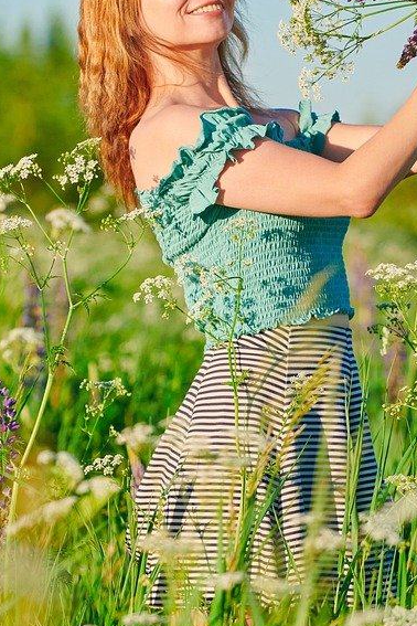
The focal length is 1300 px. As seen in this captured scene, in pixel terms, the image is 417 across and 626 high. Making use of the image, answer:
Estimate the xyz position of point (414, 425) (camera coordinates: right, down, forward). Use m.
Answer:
(0.55, 0.30, 3.51)

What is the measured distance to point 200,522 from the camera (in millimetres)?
3199

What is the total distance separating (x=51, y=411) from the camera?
16.0ft

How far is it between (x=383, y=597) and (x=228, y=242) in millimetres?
958

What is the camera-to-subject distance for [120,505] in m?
4.05

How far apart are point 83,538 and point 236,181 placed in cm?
101

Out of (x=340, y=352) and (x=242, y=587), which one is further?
(x=340, y=352)

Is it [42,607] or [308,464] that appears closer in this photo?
[42,607]

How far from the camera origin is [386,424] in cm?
366

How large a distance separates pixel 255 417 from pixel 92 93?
1265mm

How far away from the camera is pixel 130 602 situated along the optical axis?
2.91 metres

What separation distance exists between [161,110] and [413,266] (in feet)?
2.66

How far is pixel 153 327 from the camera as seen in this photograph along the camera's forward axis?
633cm

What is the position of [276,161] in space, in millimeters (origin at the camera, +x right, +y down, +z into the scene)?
(168, -376, 3221)

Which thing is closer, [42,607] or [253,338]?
[42,607]

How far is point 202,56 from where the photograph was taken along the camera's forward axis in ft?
12.3

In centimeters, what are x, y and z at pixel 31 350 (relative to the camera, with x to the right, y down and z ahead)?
(-42, 9, 315)

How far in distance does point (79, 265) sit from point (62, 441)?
408 cm

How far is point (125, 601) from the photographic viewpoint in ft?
9.86

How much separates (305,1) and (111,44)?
63cm

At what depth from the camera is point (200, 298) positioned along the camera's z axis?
127 inches
